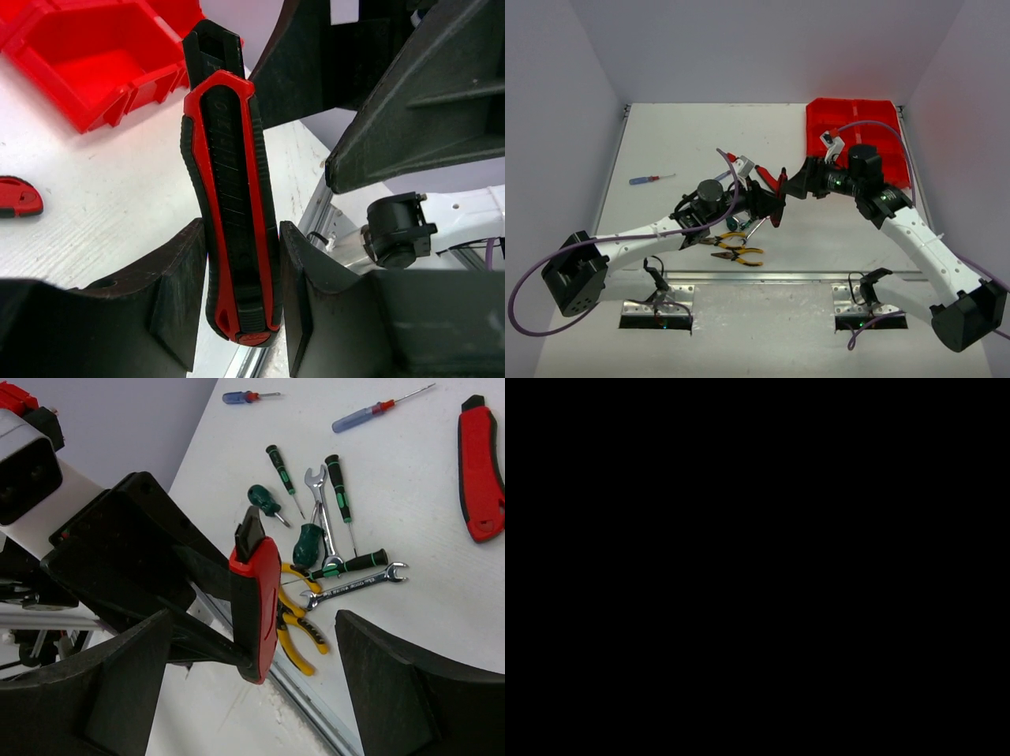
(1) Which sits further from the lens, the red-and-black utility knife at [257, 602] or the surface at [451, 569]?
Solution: surface at [451, 569]
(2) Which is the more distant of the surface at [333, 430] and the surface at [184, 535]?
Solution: surface at [333, 430]
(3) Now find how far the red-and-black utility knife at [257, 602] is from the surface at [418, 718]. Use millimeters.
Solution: 91
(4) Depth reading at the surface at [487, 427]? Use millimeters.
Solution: 300
